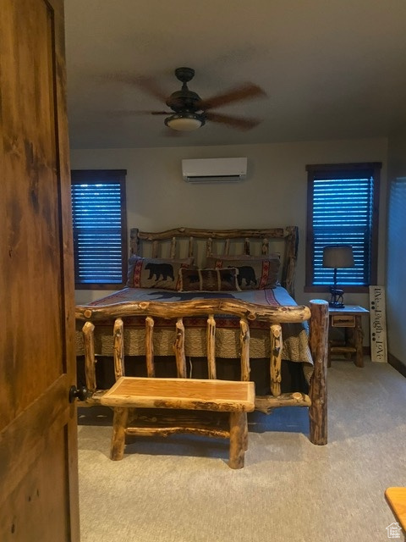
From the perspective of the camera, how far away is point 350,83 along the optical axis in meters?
2.75

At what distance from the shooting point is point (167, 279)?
13.2 ft

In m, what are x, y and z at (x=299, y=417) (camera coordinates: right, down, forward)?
(0.75, 1.13, 2.86)

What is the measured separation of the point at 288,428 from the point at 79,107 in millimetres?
3089

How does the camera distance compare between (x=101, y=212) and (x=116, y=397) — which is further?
(x=101, y=212)

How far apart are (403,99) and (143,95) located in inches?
83.5

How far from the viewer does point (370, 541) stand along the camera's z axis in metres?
1.67

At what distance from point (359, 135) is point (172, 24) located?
2.87m

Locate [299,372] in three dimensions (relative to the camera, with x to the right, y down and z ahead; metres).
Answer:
(0.65, 0.68, 2.50)

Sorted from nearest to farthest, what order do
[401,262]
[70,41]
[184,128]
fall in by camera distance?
[70,41]
[184,128]
[401,262]

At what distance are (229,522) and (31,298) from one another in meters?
1.53

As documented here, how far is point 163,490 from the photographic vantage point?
6.66 ft

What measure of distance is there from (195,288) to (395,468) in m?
2.28

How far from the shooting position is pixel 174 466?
7.38ft

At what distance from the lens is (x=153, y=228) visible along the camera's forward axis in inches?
185

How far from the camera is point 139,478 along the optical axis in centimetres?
214

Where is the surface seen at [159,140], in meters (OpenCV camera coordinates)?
(-0.50, -1.51, 4.29)

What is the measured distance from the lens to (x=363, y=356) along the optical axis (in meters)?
4.24

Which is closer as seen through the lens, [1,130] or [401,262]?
[1,130]

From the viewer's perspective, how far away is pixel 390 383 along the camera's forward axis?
3525mm

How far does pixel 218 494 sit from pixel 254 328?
3.21ft

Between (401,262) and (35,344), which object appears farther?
(401,262)

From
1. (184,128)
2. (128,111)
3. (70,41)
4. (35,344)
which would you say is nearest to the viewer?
(35,344)
